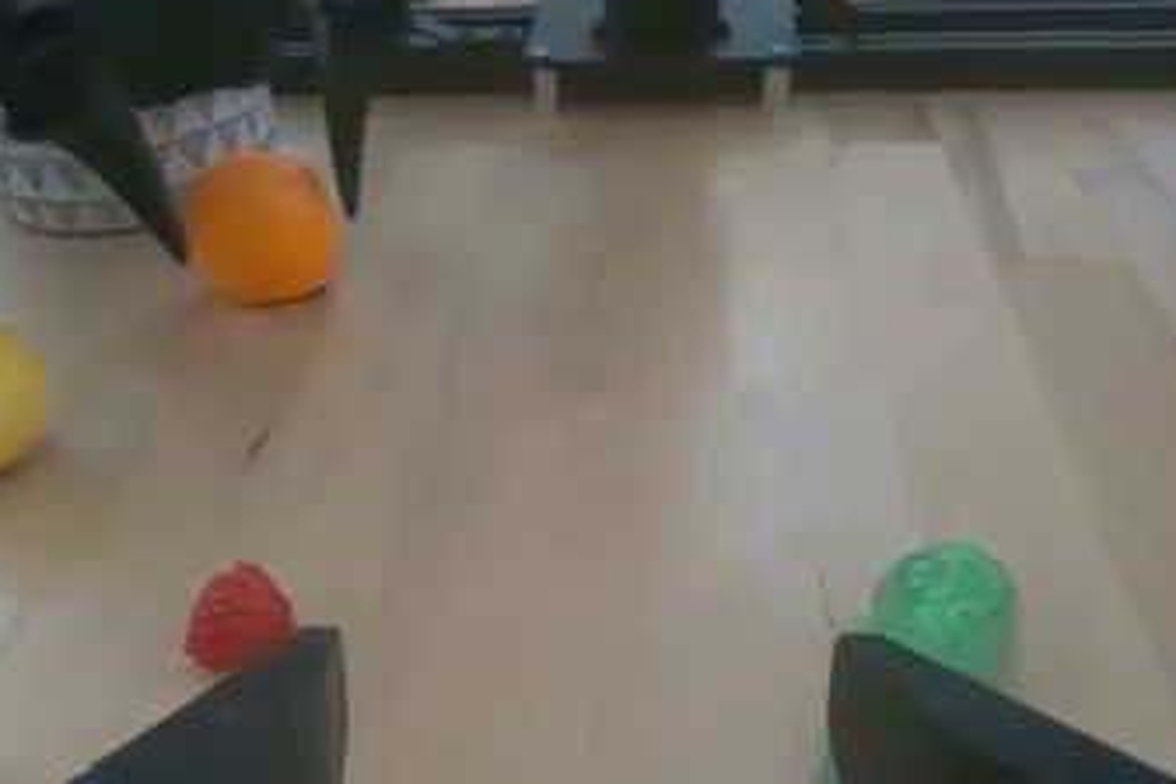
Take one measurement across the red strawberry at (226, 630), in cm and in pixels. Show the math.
Actual span ≈ 2.6 cm
Opposite edges: (198, 659), (275, 582)
Span in the image = sqrt((275 - 198)^2 + (659 - 582)^2) = 109 px
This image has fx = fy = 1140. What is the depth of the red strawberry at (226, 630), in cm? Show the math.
Depth = focal length * actual span / span in the image = 1140 * 2.6 / 109 = 27.2 cm
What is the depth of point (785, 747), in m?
0.256
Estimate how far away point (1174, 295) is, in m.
0.386
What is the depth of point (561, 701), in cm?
27.0
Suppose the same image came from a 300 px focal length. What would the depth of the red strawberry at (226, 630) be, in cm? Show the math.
Depth = focal length * actual span / span in the image = 300 * 2.6 / 109 = 7.2 cm
